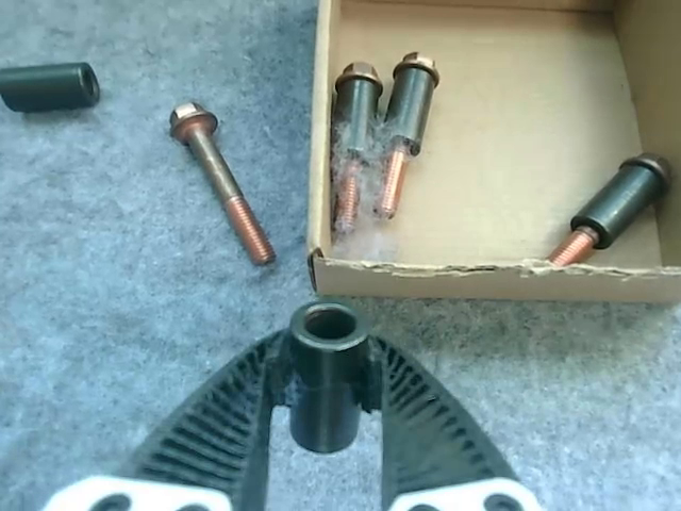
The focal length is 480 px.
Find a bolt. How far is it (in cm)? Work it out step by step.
Location: (193, 122)
Edge pixels: (180, 105), (275, 253)
Span in pixels = √((275 − 180)² + (253 − 105)²) = 176 px
Physical span ≈ 7.3 cm
Distance = focal length × physical span / span in pixels = 480 × 7.3 / 176 = 19.9 cm
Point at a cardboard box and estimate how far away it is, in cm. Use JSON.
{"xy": [557, 89], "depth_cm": 22.8}
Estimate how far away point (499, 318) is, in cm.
19.2
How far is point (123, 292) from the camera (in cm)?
18.7
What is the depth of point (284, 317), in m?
0.187
